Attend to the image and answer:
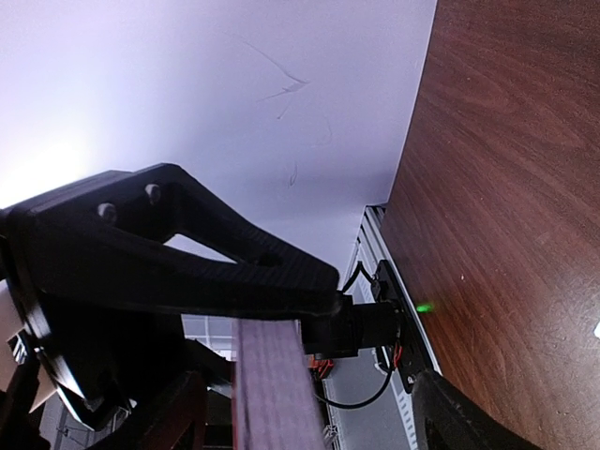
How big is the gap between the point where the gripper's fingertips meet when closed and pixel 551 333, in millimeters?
198

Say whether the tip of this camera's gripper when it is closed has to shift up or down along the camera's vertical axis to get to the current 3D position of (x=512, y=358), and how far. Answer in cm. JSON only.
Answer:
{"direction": "down", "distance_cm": 5.9}

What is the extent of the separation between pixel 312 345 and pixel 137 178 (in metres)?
0.313

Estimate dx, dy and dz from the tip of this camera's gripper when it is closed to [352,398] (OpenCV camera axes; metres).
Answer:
(0.100, 0.315, 0.501)

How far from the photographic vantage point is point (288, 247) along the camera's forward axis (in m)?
0.090

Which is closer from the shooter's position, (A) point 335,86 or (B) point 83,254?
(B) point 83,254

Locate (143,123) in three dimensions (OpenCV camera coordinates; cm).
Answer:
(-24.4, -15.1, 42.6)

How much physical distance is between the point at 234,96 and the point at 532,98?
368 millimetres

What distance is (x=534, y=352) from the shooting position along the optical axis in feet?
0.614

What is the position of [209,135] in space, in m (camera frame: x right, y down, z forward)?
(-0.143, -0.131, 0.454)

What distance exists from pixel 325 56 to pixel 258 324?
40.7 cm

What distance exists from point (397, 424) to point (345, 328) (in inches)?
7.47

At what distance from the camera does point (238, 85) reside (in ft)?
1.345

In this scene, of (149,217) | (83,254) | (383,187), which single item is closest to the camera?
(83,254)

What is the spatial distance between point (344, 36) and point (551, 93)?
28.3 centimetres

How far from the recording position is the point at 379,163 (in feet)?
1.678

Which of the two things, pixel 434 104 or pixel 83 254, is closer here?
pixel 83 254

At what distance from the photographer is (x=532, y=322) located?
19.5 cm

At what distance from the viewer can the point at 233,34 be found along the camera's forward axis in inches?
14.23

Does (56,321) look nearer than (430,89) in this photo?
Yes

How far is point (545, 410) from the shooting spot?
0.163 metres

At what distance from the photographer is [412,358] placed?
36.5 centimetres

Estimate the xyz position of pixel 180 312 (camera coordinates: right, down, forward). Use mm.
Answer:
(-29, 21, 69)

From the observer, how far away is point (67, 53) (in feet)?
1.083

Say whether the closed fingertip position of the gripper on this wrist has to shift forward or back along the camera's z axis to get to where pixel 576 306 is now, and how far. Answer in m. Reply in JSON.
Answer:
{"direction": "forward", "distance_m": 0.064}

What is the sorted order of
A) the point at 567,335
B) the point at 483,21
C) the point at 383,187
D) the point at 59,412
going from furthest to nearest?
1. the point at 59,412
2. the point at 383,187
3. the point at 483,21
4. the point at 567,335

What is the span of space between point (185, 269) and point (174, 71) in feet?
1.361
